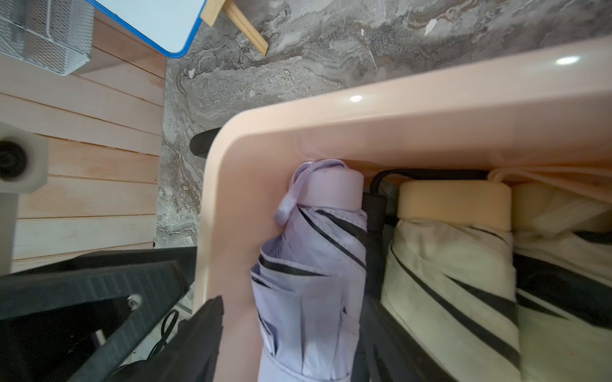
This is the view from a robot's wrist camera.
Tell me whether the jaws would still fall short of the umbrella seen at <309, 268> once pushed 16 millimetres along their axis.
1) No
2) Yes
2) Yes
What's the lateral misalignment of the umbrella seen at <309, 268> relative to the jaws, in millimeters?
Right: 8 millimetres
